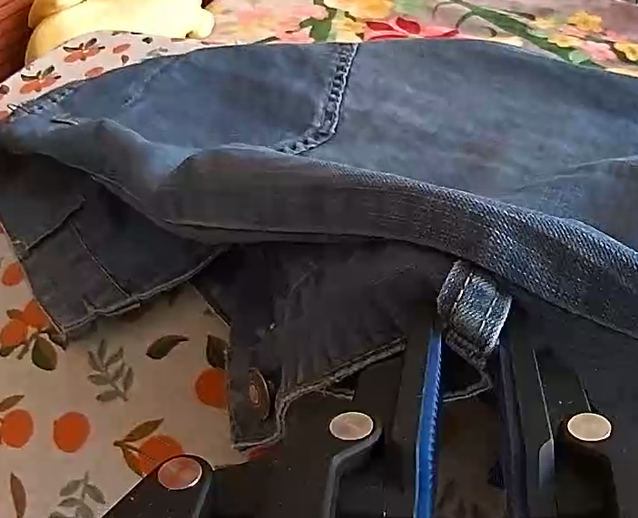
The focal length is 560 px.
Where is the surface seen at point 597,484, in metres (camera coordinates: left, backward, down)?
(-0.035, -0.065, 0.032)

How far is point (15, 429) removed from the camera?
17.0 cm

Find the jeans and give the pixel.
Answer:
(518, 177)

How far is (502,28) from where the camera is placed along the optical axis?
0.971 metres

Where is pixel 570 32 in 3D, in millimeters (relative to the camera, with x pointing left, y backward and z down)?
(-470, -941, -434)

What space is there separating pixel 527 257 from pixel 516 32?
100.4 centimetres

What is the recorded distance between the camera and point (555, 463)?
0.071m

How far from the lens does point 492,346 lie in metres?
0.098

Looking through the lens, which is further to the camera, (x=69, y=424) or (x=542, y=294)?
(x=69, y=424)

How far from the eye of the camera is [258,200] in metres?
0.144

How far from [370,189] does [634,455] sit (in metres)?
0.078

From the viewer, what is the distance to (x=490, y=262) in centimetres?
10.4

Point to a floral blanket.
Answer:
(563,32)

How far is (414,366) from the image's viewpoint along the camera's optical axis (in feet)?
0.303

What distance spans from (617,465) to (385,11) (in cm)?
111.6

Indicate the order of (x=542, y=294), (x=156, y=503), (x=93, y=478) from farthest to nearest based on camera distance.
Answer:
(x=93, y=478), (x=542, y=294), (x=156, y=503)

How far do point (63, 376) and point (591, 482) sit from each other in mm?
175

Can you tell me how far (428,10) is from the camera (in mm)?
1047
